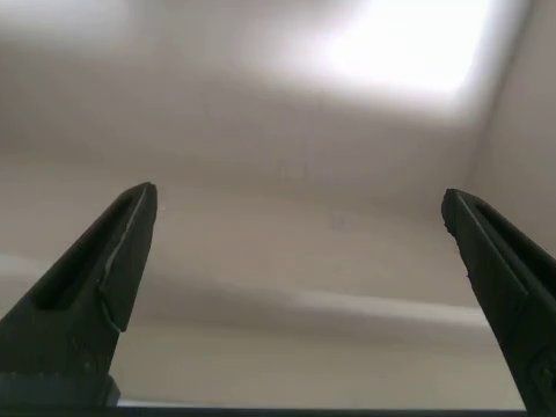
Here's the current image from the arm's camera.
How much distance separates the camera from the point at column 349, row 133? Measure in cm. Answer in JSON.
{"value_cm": 26.6}
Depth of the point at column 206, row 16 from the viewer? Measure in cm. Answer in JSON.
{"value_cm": 23.2}
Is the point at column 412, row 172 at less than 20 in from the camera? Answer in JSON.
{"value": true}
